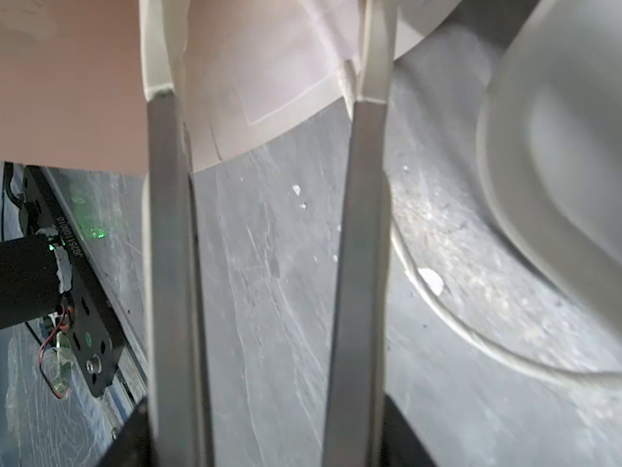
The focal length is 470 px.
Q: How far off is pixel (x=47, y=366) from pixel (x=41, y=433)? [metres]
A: Just about 0.096 metres.
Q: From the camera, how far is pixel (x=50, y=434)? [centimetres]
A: The depth is 48.2 centimetres.
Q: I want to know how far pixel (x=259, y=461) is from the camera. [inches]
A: 10.0 inches.
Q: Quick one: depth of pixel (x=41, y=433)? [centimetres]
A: Roughly 50.6 centimetres from the viewpoint.
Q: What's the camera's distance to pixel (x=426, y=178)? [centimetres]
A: Close to 16.0 centimetres.
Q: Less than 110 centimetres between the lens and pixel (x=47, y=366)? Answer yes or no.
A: yes
